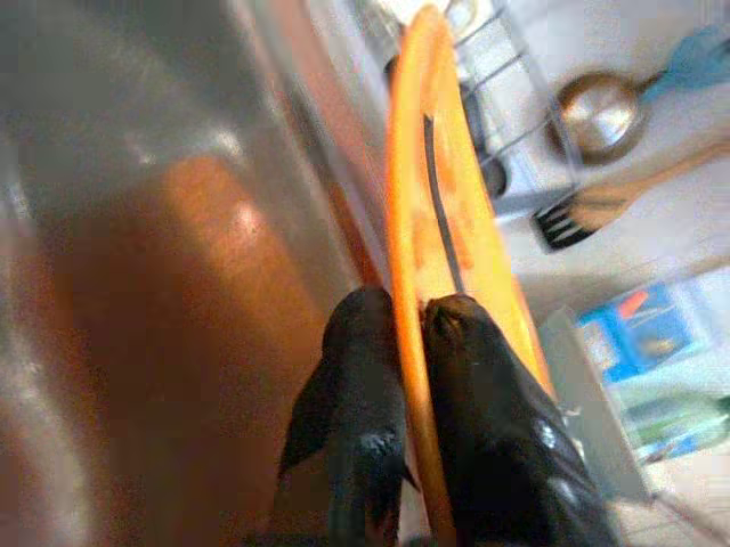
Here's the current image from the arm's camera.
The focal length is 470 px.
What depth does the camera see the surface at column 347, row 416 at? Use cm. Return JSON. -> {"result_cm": 6.0}
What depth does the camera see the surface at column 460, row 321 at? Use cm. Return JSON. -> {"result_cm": 7.4}
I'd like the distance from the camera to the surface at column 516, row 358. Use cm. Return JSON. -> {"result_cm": 7.1}
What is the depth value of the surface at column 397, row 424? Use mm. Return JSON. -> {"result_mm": 61}
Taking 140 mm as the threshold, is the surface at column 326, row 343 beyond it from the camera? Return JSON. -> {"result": false}
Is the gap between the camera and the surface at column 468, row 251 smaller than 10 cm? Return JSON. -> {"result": false}
